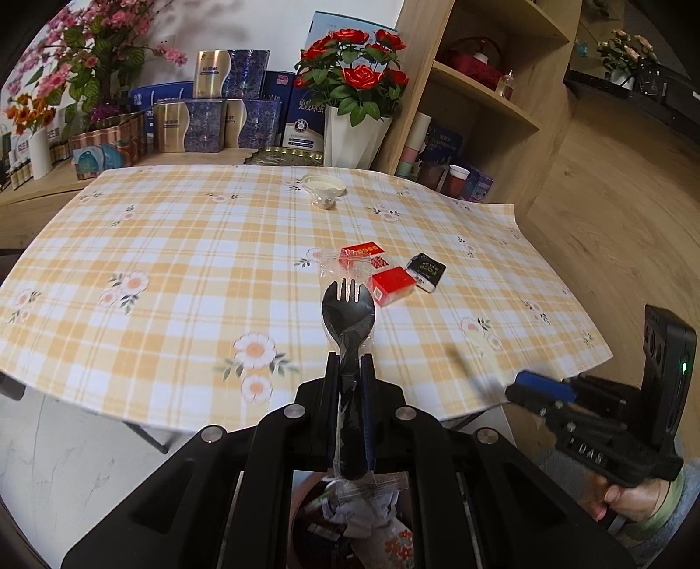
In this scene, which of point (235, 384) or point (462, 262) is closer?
point (235, 384)

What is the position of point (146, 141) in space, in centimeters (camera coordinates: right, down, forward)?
(-63.6, -47.2, 57.2)

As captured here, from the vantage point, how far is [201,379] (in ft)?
0.64

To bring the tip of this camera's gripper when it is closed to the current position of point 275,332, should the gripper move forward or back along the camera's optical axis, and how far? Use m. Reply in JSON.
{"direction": "forward", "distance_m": 0.122}

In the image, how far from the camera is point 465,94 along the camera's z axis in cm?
67.0

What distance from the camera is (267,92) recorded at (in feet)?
2.08

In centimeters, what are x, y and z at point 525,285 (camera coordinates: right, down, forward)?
(36.5, -1.1, 46.8)

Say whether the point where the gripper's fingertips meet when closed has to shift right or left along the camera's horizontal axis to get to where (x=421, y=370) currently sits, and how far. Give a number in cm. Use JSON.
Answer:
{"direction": "right", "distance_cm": 7.6}

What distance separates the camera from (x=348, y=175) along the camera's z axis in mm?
603

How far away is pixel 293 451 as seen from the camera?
0.205 feet

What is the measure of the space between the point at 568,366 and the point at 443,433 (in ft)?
1.44

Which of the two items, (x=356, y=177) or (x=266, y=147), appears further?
(x=266, y=147)

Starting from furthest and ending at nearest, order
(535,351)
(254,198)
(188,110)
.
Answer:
(188,110) → (254,198) → (535,351)

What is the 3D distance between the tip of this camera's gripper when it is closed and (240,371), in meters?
0.13

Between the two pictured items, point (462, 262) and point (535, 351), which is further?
point (462, 262)

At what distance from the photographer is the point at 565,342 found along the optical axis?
0.37 metres

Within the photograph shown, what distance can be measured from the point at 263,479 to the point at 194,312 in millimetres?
238

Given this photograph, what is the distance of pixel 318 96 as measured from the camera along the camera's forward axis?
52.1 cm

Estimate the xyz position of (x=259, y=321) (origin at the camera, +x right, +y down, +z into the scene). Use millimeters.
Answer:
(-87, 31, 256)

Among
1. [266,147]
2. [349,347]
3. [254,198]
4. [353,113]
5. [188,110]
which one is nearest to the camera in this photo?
[349,347]

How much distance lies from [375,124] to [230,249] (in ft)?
1.54

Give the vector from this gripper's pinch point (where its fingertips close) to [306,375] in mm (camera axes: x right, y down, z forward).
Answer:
(-37, 40, 98)

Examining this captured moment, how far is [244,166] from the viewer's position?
0.53 metres

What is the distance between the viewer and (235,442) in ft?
0.20

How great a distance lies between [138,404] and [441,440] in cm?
22.8

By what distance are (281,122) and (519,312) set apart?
0.83 m

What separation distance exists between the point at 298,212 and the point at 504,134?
2.605ft
